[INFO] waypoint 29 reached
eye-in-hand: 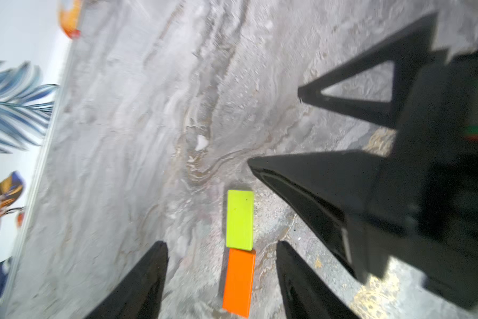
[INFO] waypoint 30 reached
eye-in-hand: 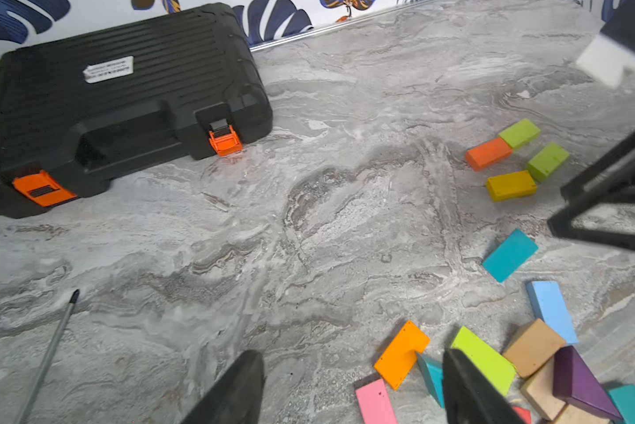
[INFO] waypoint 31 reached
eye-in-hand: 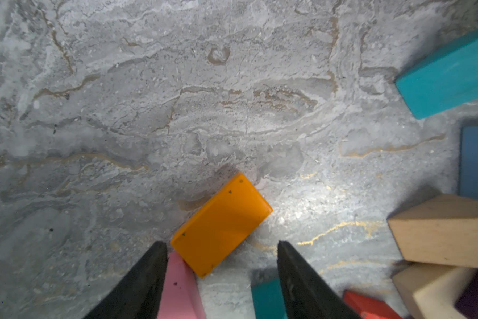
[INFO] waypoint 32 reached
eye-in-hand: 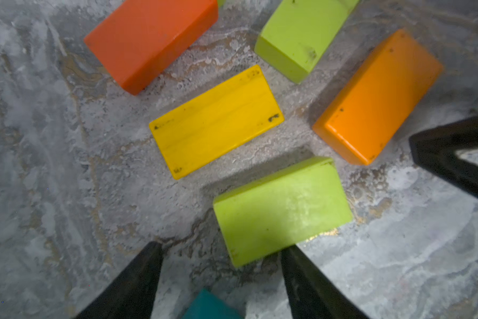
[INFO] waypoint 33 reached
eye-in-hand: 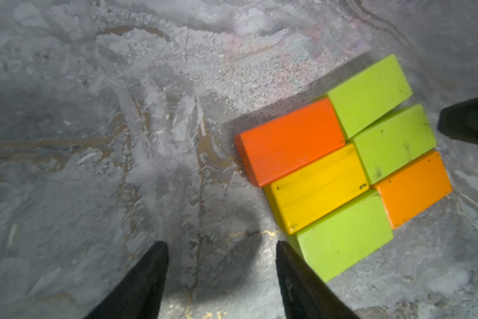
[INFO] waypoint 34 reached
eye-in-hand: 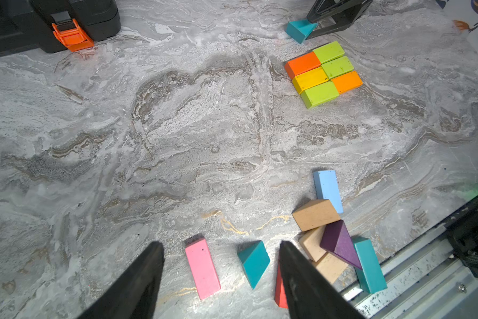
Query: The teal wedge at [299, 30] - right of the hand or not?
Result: Yes.
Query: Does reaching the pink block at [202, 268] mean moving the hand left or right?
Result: Left.
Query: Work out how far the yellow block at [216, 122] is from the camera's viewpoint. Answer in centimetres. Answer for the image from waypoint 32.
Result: 8.2 cm.
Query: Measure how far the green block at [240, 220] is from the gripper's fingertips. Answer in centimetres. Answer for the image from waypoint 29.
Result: 10.9 cm.
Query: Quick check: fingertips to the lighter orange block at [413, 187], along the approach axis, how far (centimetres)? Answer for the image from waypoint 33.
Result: 2.7 cm.
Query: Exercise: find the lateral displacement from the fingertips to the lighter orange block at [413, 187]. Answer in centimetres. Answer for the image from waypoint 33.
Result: 11.9 cm to the right.
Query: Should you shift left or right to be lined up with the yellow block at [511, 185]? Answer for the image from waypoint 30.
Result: Right.
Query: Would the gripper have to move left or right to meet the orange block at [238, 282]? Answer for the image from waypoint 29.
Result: Right.
